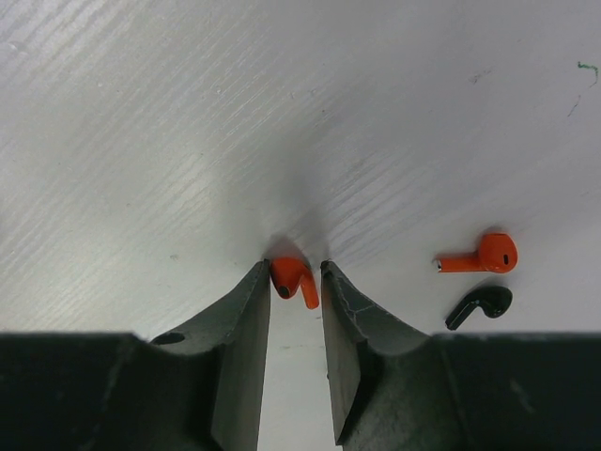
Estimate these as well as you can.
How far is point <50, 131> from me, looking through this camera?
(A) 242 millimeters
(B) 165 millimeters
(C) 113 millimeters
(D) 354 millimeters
C
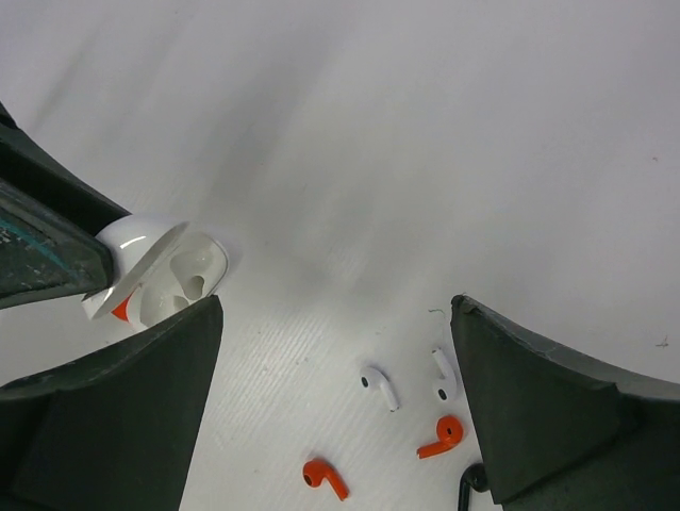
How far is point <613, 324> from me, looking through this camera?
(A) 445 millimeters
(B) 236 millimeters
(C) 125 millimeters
B
